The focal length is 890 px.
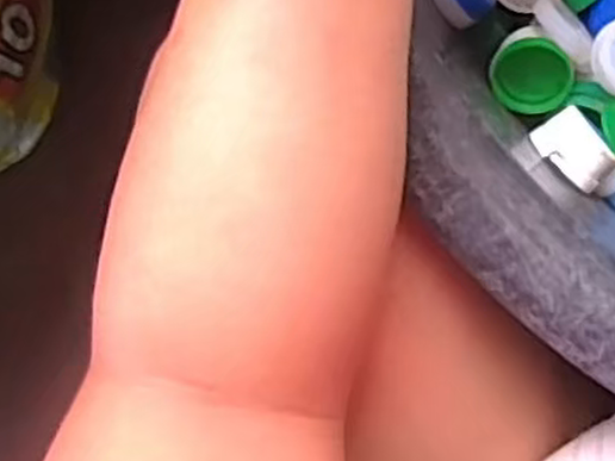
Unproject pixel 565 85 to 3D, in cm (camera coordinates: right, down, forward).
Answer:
(10.4, -5.8, 35.7)

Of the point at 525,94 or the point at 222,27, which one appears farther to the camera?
the point at 525,94

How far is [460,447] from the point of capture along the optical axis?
0.352 m

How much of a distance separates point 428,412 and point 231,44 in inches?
6.63

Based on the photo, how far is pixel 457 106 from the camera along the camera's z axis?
285 mm

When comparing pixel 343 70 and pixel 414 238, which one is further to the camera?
pixel 414 238

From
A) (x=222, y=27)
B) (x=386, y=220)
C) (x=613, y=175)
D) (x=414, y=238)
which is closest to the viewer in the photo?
(x=222, y=27)

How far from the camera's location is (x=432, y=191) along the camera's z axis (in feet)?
0.946

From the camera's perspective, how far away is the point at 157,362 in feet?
0.817

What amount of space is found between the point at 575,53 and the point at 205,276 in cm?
18.8

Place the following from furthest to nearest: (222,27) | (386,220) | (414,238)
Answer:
(414,238), (386,220), (222,27)

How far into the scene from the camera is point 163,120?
9.62 inches

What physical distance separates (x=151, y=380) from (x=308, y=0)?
11.3cm

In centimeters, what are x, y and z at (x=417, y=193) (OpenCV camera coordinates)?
(3.6, -1.2, 28.9)

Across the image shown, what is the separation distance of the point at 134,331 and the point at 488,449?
0.174m

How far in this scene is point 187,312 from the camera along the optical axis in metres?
0.244

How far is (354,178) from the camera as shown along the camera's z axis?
9.64 inches

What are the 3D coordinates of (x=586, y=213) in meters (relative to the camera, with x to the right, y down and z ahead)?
(0.109, -0.007, 0.348)

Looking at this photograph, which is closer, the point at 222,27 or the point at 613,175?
the point at 222,27

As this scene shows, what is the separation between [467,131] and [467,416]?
0.396 feet

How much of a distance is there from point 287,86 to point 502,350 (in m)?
0.163

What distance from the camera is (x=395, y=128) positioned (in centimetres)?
25.9

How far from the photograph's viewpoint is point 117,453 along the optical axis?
23.5 centimetres
